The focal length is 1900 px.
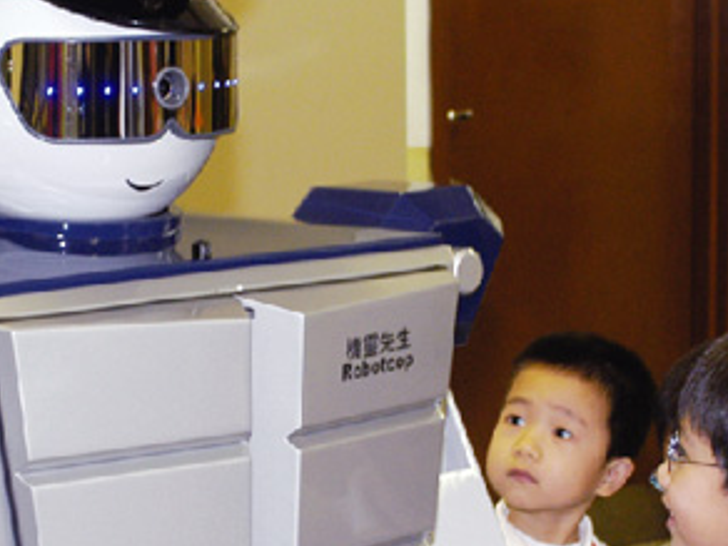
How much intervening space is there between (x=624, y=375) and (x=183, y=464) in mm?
848

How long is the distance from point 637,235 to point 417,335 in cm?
327

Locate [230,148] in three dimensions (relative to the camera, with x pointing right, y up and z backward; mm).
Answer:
(-250, 233, -3564)

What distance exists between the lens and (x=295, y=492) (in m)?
1.48

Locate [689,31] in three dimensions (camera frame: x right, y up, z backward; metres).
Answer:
(0.81, 0.60, -4.84)

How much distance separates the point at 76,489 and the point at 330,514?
0.25 m

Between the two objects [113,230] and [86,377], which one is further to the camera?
[113,230]

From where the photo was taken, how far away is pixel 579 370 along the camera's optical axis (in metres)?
2.14

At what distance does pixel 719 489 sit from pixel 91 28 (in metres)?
0.63

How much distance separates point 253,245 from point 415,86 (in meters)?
2.52

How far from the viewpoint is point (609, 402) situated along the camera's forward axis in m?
2.13

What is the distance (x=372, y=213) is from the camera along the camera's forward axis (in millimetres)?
1808

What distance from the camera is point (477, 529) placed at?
1.77 m

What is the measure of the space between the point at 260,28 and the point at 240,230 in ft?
6.25

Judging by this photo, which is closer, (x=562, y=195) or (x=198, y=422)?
(x=198, y=422)

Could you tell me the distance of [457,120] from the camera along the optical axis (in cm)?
430

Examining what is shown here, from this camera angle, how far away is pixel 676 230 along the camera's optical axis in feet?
16.0

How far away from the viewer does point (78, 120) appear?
5.01 ft

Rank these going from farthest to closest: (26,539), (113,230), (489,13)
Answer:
1. (489,13)
2. (113,230)
3. (26,539)

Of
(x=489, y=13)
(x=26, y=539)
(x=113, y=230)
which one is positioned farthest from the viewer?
(x=489, y=13)

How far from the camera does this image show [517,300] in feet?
14.8

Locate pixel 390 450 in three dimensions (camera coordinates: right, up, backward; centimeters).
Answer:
(2, -15, -156)
